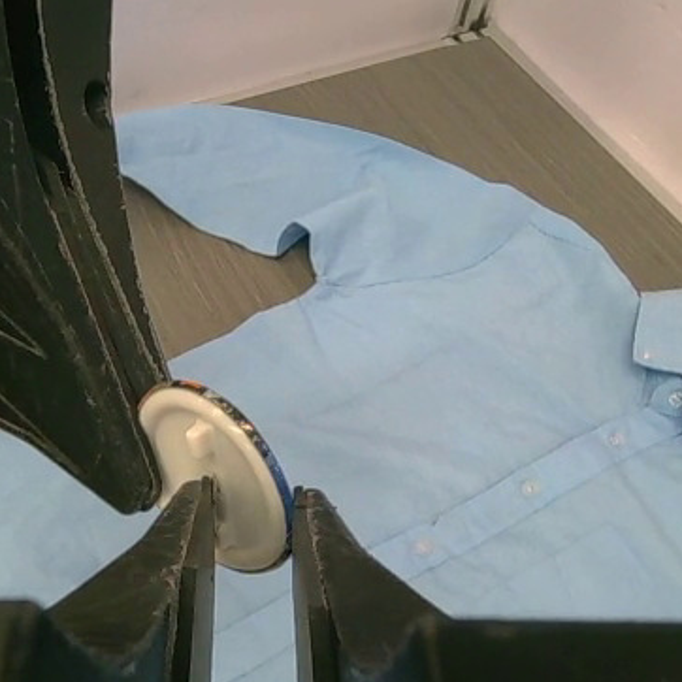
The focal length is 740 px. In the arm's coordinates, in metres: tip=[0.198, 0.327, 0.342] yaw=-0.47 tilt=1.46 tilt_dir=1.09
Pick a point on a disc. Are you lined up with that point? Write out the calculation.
Disc: pixel (200, 436)
Spot straight below the gripper: (258, 506)
Offset right in the image ≈ -0.013 m
Offset up in the image ≈ 0.007 m
Image right, in the arm's axes = (cos(yaw), sin(yaw)) = (cos(-0.47), sin(-0.47)) = (0.892, -0.453)
Image up, in the arm's axes = (-sin(yaw), cos(yaw)) = (0.453, 0.892)
Move = offset right · image right + offset up · image up = -0.013 · (0.892, -0.453) + 0.007 · (0.453, 0.892) = (-0.008, 0.012) m
New position = tip + move = (0.198, 0.327) + (-0.008, 0.012) = (0.190, 0.339) m
Distance to move = √((-0.008)² + 0.012²) = 0.014 m
Lined up (within 0.02 m)? 0.014 < 0.02, so yes
